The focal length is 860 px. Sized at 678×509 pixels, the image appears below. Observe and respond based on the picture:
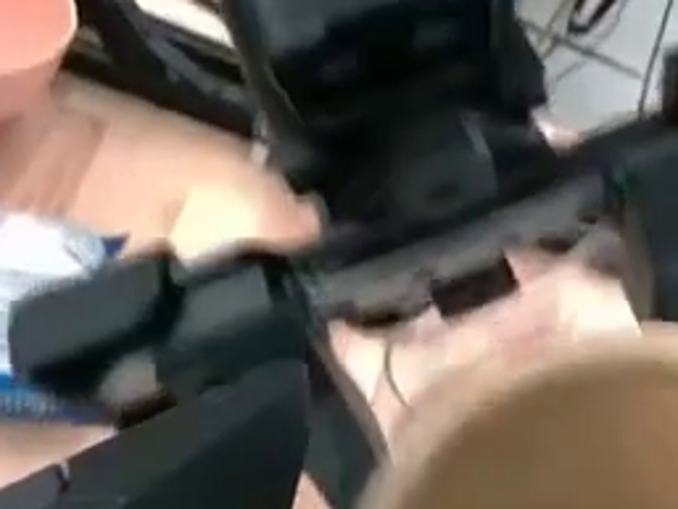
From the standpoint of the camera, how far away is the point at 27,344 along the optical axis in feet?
0.595

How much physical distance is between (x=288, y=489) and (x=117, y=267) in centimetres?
9.3

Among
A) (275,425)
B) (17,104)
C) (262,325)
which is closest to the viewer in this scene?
(275,425)

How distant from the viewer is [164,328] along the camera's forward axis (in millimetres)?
182

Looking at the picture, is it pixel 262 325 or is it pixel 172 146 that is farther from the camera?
pixel 172 146

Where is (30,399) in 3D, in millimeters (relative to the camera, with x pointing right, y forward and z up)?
(-130, 412, -63)

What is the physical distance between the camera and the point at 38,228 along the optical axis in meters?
0.458

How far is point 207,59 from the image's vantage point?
0.630 metres

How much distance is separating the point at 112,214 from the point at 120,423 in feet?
1.124

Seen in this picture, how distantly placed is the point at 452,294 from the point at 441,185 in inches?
1.04

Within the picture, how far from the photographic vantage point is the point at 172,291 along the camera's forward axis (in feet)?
0.598

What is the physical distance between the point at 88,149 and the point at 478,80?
0.426m

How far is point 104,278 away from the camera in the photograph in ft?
0.605

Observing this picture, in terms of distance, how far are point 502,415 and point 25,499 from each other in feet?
0.133

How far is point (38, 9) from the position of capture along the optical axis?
1.762ft

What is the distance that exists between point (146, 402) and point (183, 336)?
2.4 centimetres

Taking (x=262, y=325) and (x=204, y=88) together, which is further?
(x=204, y=88)

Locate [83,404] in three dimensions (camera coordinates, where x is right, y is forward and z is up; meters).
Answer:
(-0.051, 0.194, -0.031)

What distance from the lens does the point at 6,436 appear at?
417mm

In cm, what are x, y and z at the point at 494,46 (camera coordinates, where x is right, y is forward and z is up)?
(3.0, 16.2, 4.0)

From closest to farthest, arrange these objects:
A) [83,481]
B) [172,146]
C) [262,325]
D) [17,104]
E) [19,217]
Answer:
1. [83,481]
2. [262,325]
3. [19,217]
4. [17,104]
5. [172,146]

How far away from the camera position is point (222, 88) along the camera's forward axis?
0.610m
